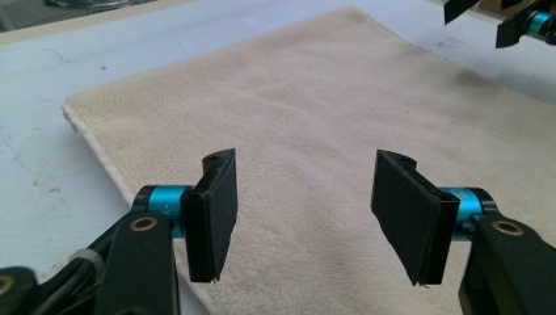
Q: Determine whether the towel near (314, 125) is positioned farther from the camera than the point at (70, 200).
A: yes
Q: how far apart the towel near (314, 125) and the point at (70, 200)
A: roughly 0.178 meters
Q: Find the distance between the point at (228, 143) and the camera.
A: roughly 0.212 meters
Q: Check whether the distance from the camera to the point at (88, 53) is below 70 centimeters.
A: yes
